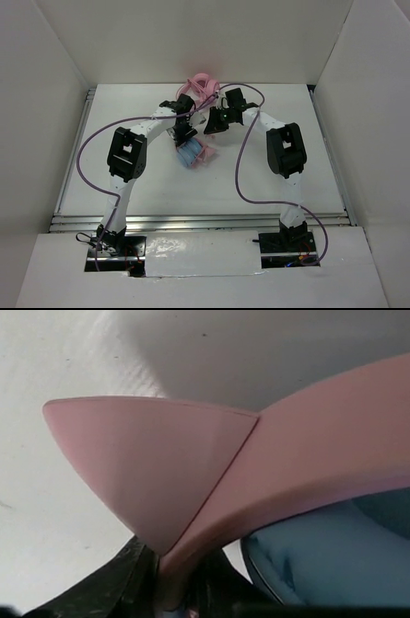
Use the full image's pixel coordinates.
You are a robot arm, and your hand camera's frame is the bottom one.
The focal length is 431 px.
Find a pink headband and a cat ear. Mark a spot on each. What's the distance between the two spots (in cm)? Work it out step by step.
Pink headband: at (370, 442), depth ≈ 7.6 cm
Cat ear: at (145, 459), depth ≈ 10.3 cm
Offset across the image ≈ 4.3 cm
Depth offset = 10.3 - 7.6 = 2.7 cm
Total distance = √(offset across the image² + depth offset²) = √(4.3² + 2.7²) = 5.1 cm
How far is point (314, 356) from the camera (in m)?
0.12
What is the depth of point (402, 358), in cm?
8.0
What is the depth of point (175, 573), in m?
0.11
